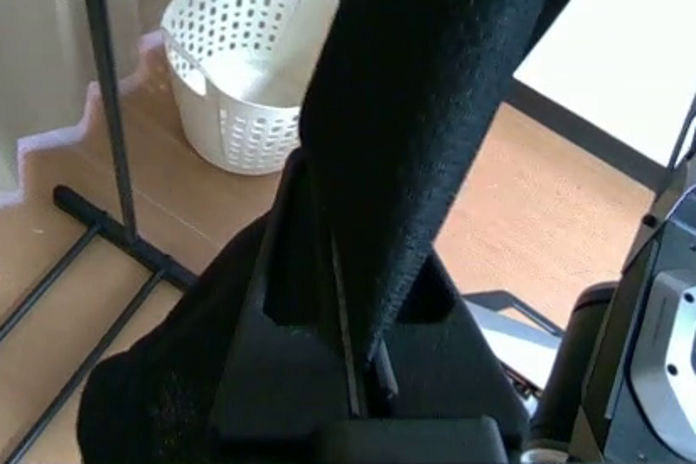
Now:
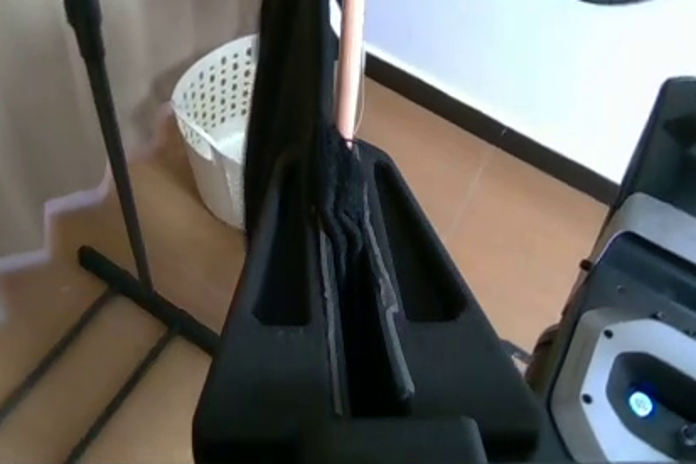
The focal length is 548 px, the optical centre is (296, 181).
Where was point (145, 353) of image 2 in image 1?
[129, 299]
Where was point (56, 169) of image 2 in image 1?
[30, 102]
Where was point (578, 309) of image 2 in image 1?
[649, 270]
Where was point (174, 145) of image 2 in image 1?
[157, 79]
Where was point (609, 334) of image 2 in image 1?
[689, 299]
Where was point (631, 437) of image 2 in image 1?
out of view
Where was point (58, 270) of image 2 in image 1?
[32, 211]
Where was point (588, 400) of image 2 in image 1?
[673, 370]
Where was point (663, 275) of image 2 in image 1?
out of view
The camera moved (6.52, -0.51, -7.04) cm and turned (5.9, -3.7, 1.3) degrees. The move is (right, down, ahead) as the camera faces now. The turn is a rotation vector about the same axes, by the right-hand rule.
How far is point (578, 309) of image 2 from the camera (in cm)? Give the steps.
Same point in image 1: (649, 270)
Lens distortion: small
With the camera's turn undone = (649, 270) rotated by (-5.9, 3.7, -1.3) degrees = (713, 326)
Disparity in x = 713 - 578 = 135 px
Pixels from centre = 713 - 296 = 417 px
Depth = (focal length * move right - pixels from centre * move ahead) / disparity = (548 * 6.52 - 417 * (-7.04)) / 135 = (3572.96 - (-2935.68)) / 135 = 6508.64 / 135 = 48.2 cm
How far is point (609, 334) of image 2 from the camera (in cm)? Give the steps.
Same point in image 1: (689, 299)
Lens distortion: small
With the camera's turn undone = (689, 299) rotated by (-5.9, 3.7, -1.3) degrees = (761, 357)
Disparity in x = 761 - 609 = 152 px
Pixels from centre = 761 - 296 = 465 px
Depth = (focal length * move right - pixels from centre * move ahead) / disparity = (548 * 6.52 - 465 * (-7.04)) / 152 = (3572.96 - (-3273.6)) / 152 = 6846.56 / 152 = 45.0 cm
